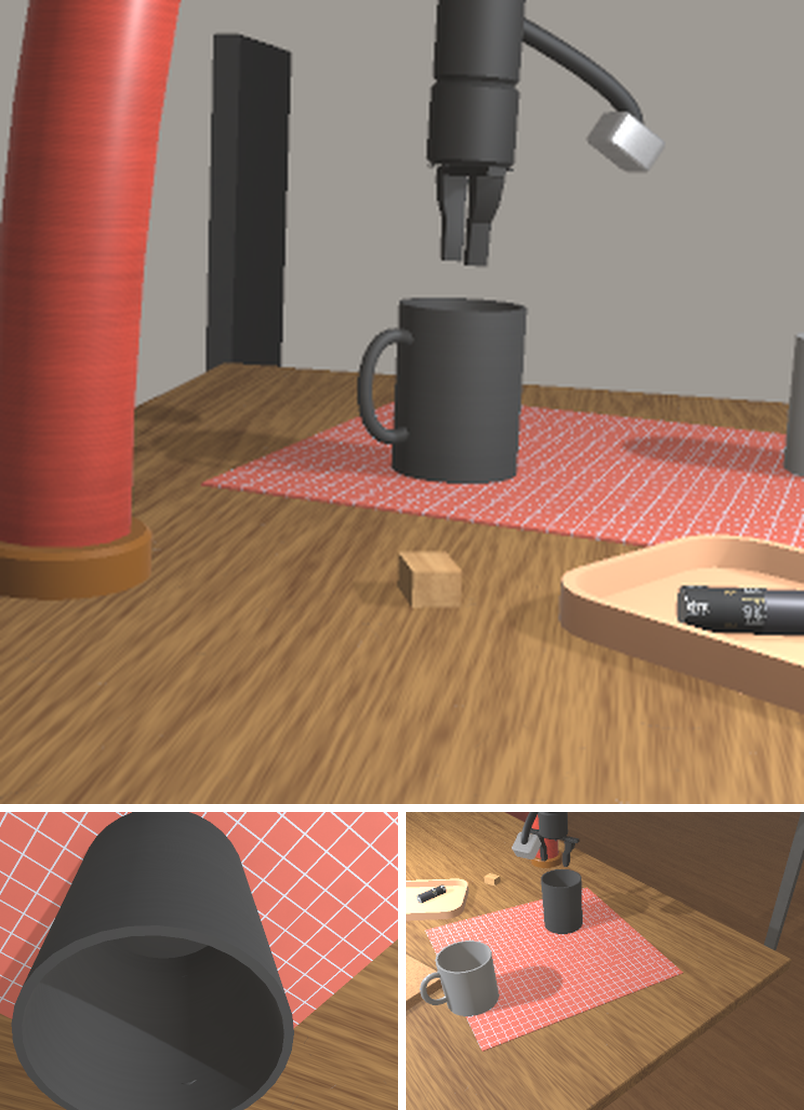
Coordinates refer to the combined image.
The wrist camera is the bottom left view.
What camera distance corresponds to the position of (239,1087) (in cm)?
15.9

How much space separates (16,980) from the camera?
258 mm

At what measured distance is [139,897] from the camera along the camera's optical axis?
0.416 ft

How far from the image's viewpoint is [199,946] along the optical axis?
0.25 meters

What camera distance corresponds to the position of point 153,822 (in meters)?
0.19

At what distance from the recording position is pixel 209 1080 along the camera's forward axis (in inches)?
6.74

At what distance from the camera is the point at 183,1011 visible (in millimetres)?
210

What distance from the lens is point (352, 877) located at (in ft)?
0.76

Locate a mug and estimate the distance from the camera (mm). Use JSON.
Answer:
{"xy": [156, 994], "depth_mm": 221}

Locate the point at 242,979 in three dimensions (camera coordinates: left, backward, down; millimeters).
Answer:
(-19, -196, 8)

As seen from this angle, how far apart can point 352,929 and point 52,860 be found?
0.538 feet

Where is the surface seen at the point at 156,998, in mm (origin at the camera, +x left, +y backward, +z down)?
(21, -219, 18)

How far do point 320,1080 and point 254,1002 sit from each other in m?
0.17

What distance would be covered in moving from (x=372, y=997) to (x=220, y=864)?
0.16 meters
